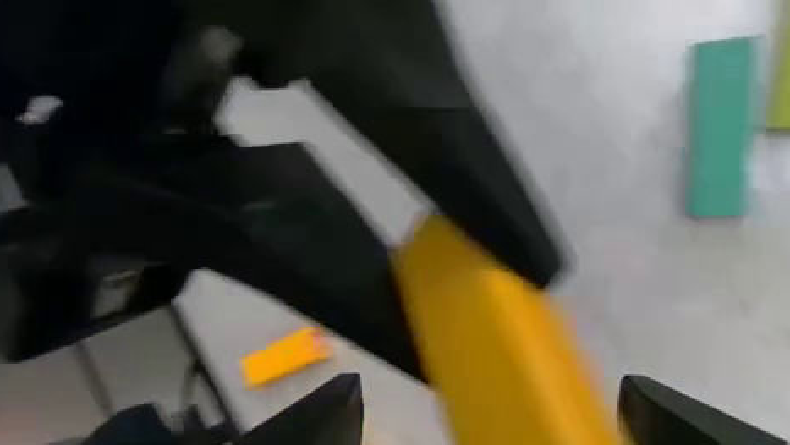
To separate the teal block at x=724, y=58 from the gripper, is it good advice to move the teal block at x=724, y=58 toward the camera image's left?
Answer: no
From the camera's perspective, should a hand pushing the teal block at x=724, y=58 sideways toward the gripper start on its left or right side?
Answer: right
